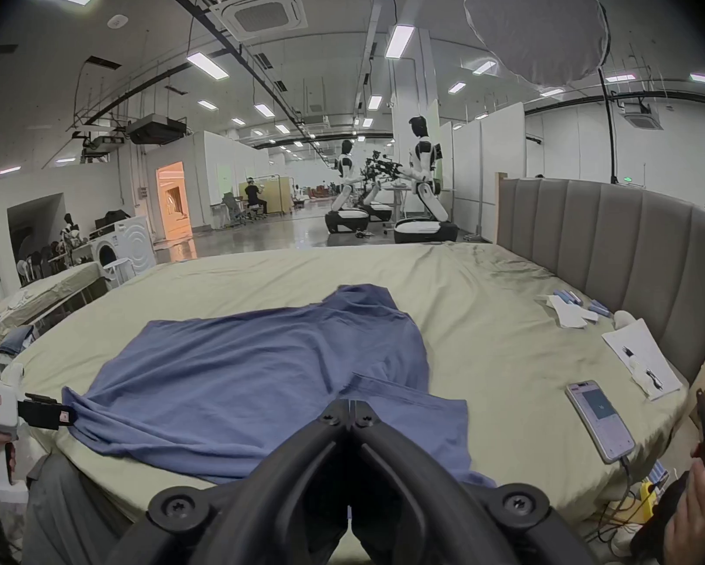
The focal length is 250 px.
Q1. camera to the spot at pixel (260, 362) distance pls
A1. About 38.2 centimetres.

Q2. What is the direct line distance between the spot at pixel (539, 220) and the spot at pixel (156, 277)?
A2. They're about 168.3 centimetres apart.

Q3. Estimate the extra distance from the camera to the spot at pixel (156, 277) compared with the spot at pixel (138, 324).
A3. Roughly 43.5 centimetres farther from the camera.

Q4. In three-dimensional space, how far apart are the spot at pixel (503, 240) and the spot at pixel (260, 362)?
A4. Roughly 118.0 centimetres.

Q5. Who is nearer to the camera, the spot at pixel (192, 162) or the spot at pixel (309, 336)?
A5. Closer: the spot at pixel (309, 336)

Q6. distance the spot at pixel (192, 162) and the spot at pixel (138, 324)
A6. About 759.0 centimetres apart.

